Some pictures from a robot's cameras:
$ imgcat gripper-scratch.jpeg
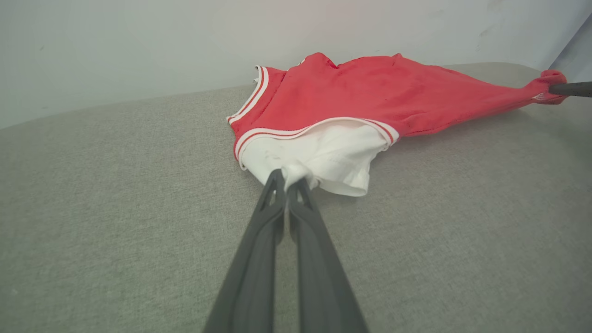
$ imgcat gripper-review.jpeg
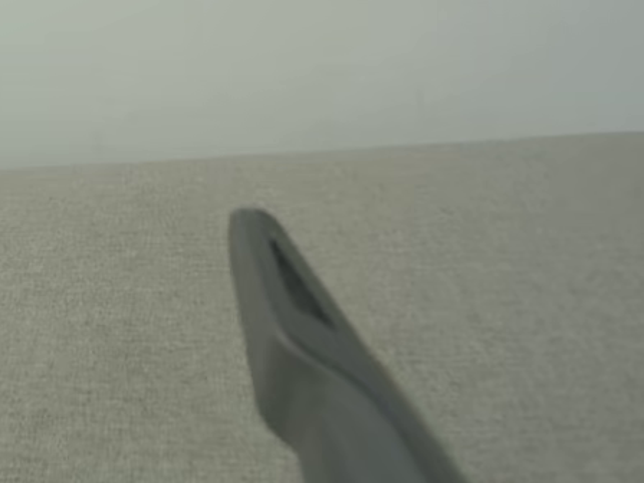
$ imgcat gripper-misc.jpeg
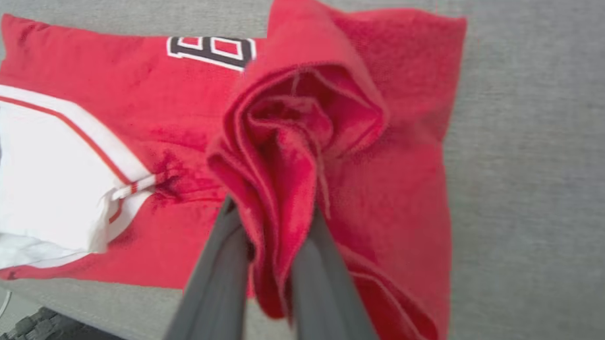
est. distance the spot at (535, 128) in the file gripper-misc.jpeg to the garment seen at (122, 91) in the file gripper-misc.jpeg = 234 mm.
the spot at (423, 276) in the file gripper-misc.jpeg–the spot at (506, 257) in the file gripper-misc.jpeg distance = 40 mm.
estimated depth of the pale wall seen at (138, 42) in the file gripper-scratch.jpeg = 415 mm.
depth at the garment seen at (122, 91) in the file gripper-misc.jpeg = 200 mm.
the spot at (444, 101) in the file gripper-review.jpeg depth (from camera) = 650 mm.
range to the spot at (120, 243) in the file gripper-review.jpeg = 365 mm.
